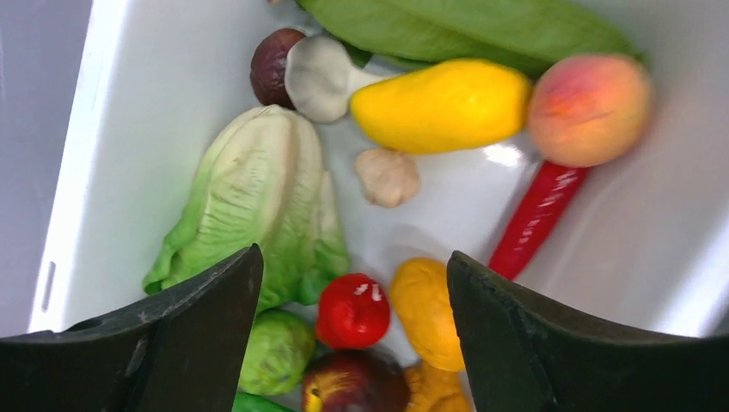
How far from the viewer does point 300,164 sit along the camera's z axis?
0.890ft

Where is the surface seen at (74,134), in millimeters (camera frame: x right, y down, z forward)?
(-161, -43, 209)

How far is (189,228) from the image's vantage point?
25.6 centimetres

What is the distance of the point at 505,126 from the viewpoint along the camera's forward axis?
0.24 metres

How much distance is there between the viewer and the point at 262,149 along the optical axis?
25.7 cm

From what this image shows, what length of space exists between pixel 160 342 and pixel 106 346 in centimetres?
1.7

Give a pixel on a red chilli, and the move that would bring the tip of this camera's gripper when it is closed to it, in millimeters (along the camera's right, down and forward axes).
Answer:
(537, 214), offset (129, -15, 113)

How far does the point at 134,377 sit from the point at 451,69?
226 millimetres

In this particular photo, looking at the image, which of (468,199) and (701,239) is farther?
(468,199)

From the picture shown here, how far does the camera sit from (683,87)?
0.18m

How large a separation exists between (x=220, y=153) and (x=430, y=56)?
0.520 feet

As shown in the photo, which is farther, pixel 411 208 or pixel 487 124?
pixel 411 208

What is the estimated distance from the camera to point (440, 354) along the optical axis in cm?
25.8

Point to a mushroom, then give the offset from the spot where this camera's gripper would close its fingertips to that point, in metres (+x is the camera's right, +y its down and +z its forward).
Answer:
(318,77), offset (-0.026, -0.114, 0.118)

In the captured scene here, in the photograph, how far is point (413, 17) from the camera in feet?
0.78

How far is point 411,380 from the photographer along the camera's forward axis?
306 mm

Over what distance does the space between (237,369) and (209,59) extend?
0.21 meters

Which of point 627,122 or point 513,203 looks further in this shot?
point 513,203

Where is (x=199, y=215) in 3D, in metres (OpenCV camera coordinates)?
(-0.108, 0.004, 0.254)
